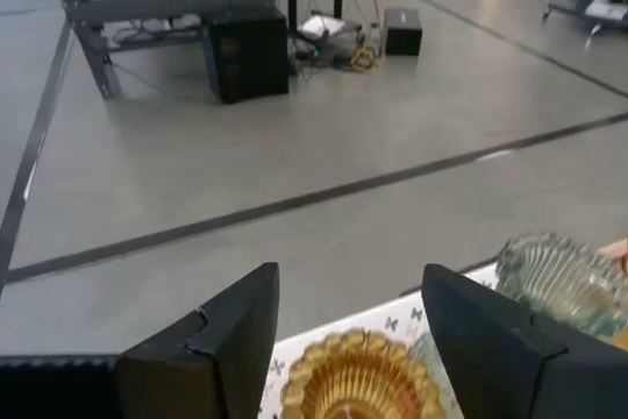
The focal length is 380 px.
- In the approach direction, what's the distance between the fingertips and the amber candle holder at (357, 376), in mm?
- 38 mm
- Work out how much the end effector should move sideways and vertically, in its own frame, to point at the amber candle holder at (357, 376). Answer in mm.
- 7 mm right, then 72 mm down
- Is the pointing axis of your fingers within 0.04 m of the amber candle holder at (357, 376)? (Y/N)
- N
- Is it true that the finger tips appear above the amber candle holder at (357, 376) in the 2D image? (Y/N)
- Y
